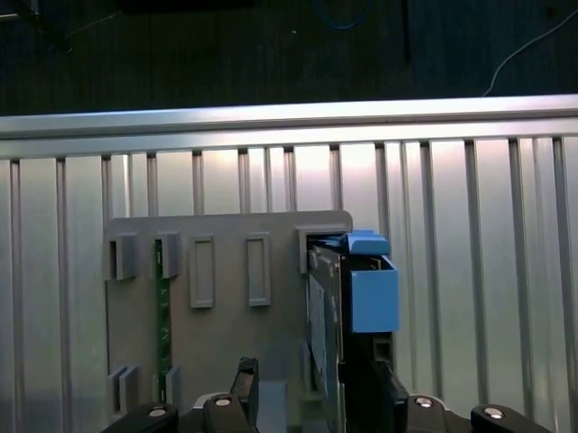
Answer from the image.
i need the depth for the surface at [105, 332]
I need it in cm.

approx. 30.1 cm

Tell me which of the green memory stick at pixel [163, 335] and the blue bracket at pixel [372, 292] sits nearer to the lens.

the blue bracket

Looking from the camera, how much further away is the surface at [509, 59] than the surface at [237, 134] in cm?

approx. 83.8 cm

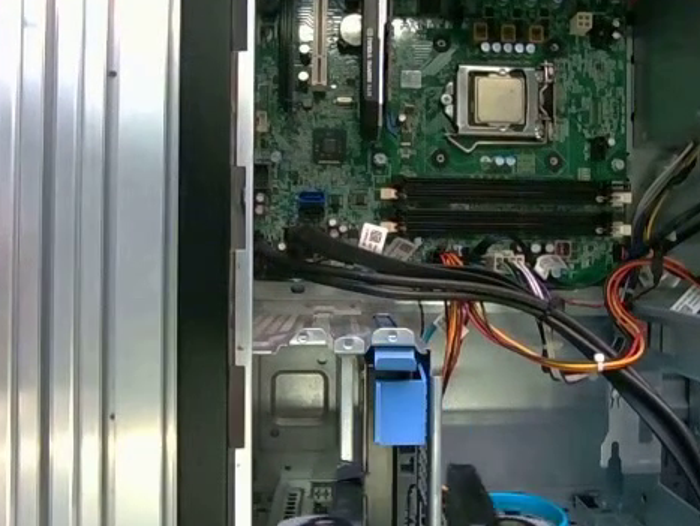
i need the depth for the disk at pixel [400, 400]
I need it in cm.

approx. 24.0 cm

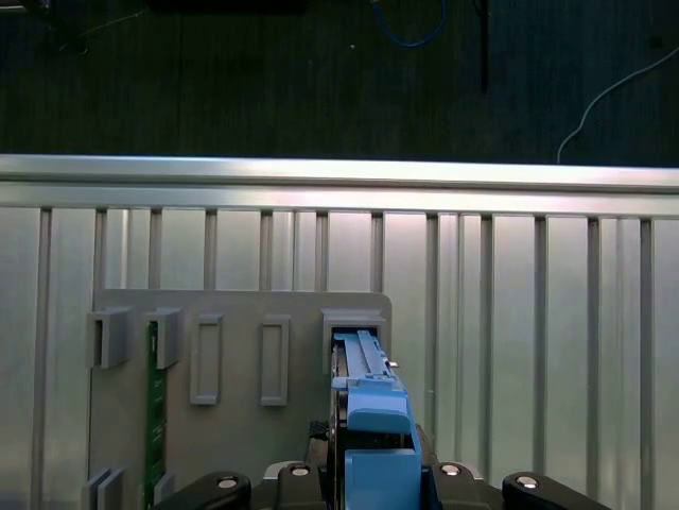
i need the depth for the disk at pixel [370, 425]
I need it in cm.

approx. 11.2 cm

